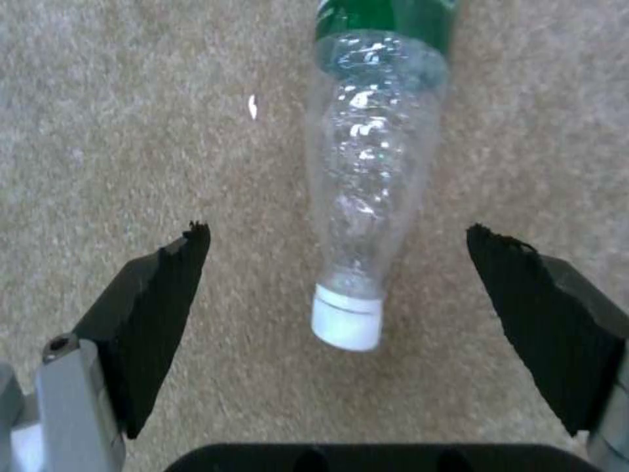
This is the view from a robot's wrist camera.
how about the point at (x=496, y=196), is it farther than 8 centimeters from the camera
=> yep
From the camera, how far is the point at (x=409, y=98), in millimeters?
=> Somewhere near 136 millimeters.
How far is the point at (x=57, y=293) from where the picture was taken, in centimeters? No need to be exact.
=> I'd estimate 19 centimeters.
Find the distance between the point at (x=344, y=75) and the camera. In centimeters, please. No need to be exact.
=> Its depth is about 14 centimeters.
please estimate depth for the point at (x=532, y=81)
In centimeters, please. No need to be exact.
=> Close to 17 centimeters.
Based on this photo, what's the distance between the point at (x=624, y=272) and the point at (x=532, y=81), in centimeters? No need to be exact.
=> Approximately 9 centimeters.
